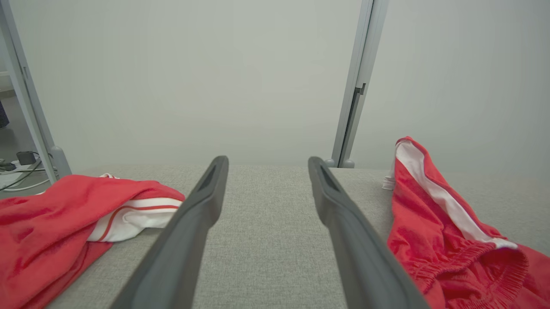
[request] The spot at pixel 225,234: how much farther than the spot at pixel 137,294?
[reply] Something like 20.3 cm.
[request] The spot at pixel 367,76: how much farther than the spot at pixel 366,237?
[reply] Something like 55.3 cm.
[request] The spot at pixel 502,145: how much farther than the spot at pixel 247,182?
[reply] Something like 34.9 cm.
